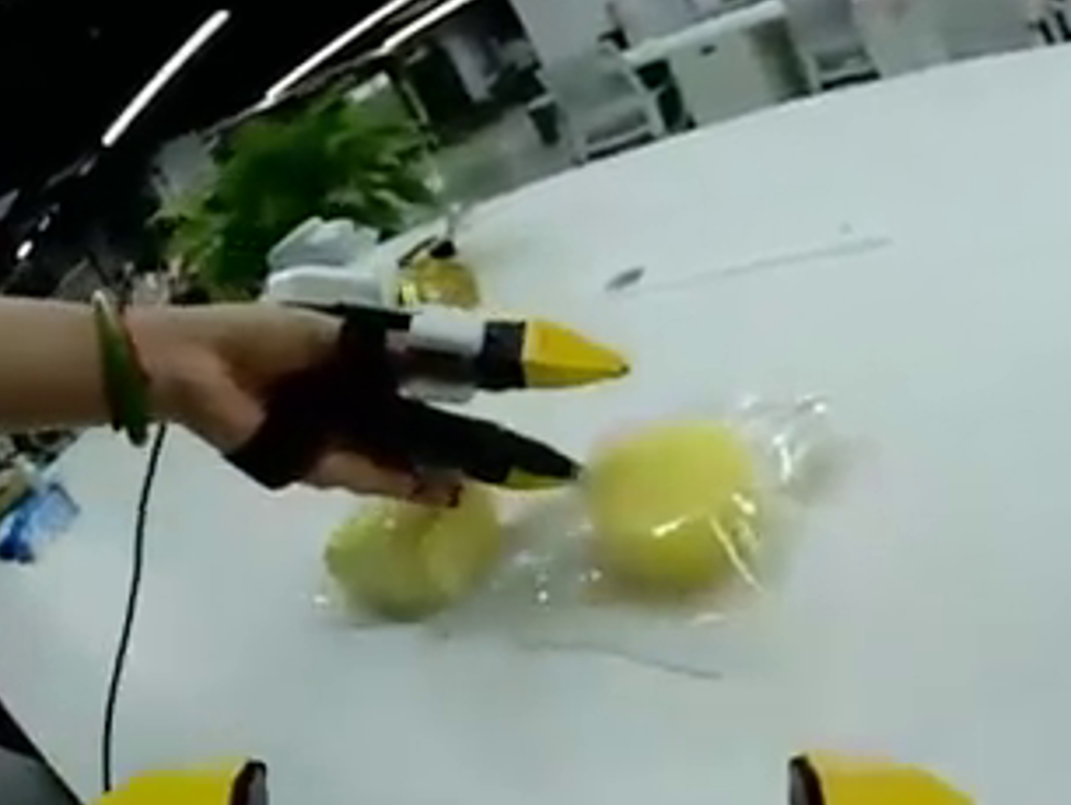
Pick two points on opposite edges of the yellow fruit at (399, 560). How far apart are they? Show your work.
Real span: about 10.6 cm
Endpoints: (327, 571), (503, 546)
Span in pixels = sqrt((503 - 327)^2 + (571 - 546)^2) = 178 px
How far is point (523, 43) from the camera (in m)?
5.045
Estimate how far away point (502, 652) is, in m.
0.342
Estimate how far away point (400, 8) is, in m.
4.883
